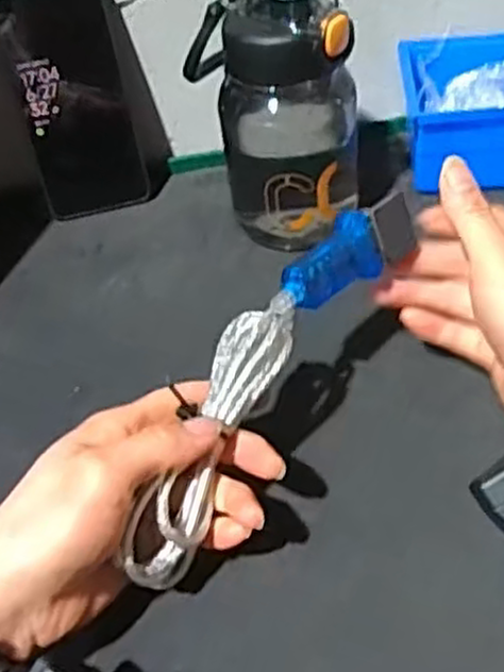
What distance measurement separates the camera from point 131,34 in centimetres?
56.1

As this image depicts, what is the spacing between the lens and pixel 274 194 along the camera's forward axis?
518 millimetres

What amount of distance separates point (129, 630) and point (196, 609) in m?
0.032

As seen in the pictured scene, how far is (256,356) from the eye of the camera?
370 mm

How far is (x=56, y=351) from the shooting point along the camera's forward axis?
0.504m

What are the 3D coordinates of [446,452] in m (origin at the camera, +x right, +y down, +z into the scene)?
(0.101, 0.060, 0.420)

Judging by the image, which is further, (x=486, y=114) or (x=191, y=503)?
(x=486, y=114)

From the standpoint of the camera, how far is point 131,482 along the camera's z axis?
322 mm

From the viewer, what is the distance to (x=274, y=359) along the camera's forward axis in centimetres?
37.3

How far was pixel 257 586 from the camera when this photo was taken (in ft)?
1.245

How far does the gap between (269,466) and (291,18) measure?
257 mm

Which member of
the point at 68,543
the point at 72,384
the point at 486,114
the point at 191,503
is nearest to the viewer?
the point at 68,543

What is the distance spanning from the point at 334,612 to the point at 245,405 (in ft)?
0.339

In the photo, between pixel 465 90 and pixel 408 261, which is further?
pixel 465 90

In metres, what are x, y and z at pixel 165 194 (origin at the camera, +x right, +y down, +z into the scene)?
(-0.066, -0.108, 0.613)

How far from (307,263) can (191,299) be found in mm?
152

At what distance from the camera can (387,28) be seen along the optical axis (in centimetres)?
58.5

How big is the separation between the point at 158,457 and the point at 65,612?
7.1 cm

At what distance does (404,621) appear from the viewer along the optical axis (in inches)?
14.50

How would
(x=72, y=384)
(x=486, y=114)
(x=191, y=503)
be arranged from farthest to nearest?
(x=486, y=114) > (x=72, y=384) > (x=191, y=503)

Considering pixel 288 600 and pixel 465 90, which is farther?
pixel 465 90

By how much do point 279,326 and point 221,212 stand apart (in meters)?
0.236

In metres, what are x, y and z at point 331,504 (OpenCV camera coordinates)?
(0.040, 0.084, 0.407)
